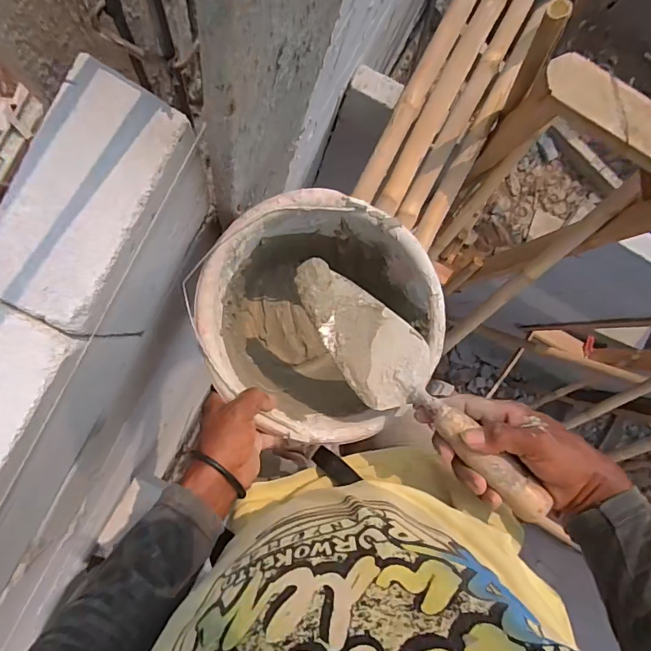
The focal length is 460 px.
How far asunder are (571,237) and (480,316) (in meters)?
0.507

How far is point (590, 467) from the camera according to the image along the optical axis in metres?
0.383

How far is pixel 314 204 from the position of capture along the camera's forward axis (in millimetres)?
468

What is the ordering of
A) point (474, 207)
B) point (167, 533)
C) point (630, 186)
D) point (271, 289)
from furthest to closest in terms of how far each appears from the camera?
point (474, 207) → point (630, 186) → point (271, 289) → point (167, 533)

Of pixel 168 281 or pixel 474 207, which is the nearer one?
pixel 168 281

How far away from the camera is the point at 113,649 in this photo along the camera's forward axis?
0.984ft

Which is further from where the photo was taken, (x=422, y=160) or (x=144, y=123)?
(x=422, y=160)

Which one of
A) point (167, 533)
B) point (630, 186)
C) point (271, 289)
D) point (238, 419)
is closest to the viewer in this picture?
point (167, 533)

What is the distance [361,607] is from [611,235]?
1597mm

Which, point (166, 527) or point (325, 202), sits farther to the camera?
point (325, 202)

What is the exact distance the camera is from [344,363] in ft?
1.470

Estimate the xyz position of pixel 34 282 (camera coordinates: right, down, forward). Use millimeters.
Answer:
(-179, -25, 278)

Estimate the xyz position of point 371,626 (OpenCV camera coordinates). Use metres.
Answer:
(0.022, 0.144, 0.212)

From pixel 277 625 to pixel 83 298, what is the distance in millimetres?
221

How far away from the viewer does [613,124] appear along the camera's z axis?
3.617ft

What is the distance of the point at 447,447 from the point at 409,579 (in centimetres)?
19.1

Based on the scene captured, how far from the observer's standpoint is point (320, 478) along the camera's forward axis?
51.6 centimetres

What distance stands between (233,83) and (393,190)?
46.97 inches

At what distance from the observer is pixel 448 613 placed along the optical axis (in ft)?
0.708

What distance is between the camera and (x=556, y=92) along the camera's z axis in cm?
109.4

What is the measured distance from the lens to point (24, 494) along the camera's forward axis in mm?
343

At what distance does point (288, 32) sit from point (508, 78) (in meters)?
1.395

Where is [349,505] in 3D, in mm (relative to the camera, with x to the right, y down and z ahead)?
(18, 137, 341)
